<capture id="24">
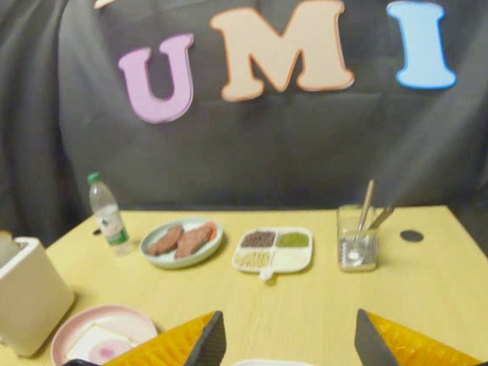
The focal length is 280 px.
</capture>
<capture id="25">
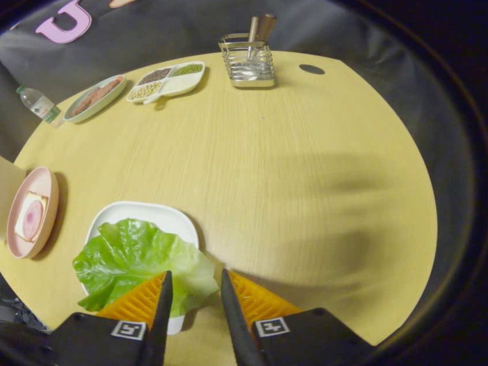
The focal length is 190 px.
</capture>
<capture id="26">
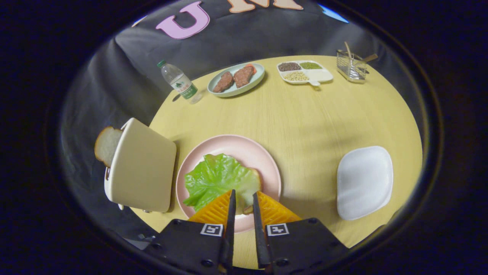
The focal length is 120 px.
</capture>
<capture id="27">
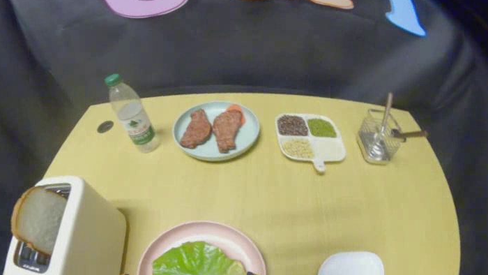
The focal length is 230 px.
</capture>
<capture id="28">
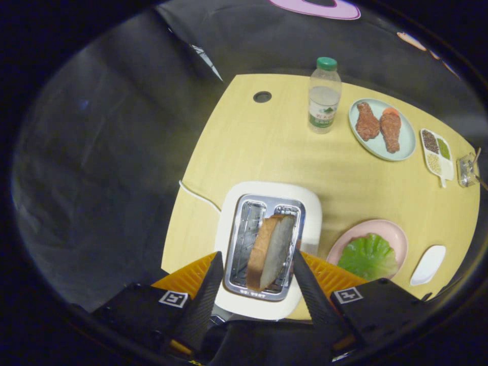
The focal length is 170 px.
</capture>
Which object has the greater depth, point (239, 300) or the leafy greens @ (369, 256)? leafy greens @ (369, 256)
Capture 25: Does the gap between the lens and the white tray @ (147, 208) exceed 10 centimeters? Yes
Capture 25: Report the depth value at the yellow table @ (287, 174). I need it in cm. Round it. 21
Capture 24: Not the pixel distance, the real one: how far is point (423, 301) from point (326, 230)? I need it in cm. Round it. 34
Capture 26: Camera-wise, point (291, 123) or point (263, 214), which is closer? point (263, 214)
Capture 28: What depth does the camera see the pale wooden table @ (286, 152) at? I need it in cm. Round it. 38
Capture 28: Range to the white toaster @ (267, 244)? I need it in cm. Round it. 13
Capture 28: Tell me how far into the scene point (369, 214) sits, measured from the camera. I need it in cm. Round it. 28
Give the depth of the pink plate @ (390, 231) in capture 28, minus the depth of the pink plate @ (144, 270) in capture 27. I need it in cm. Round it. -5
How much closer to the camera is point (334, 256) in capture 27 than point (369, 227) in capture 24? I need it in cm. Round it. 11
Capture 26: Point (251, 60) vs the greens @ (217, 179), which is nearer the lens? greens @ (217, 179)
